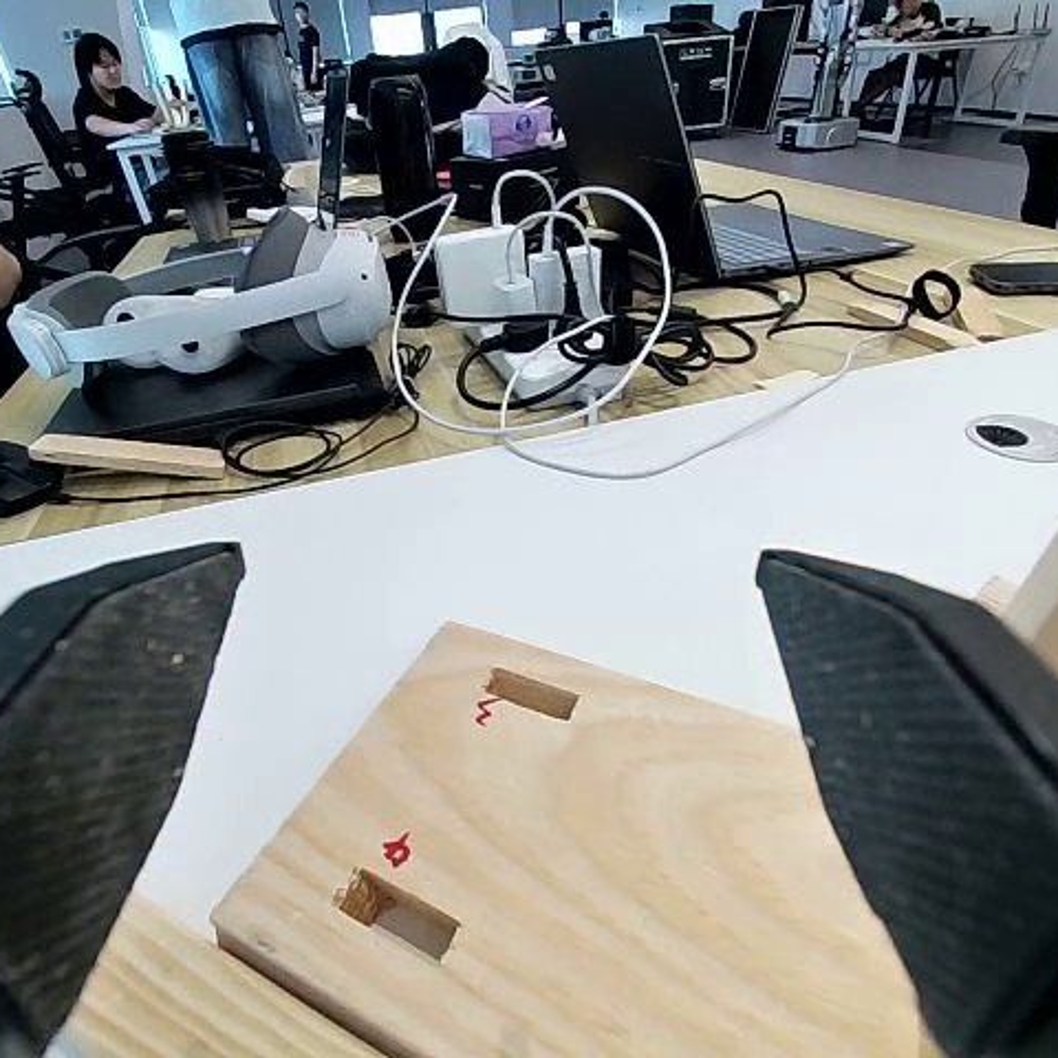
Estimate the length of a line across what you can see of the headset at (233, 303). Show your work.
Actual size ~ 27.4 cm
Opposite edges: (33, 367), (380, 258)
Size in the image = sqrt((380 - 33)**2 + (367 - 258)**2) = 364 px
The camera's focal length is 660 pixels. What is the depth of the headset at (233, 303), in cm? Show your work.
Depth = focal length * actual size / size in the image = 660 * 27.4 / 364 = 49.7 cm
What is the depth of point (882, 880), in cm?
6.9
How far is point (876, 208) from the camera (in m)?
0.956
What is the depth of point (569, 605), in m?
0.326
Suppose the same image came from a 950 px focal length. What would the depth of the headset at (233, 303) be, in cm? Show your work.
Depth = focal length * actual size / size in the image = 950 * 27.4 / 364 = 71.5 cm
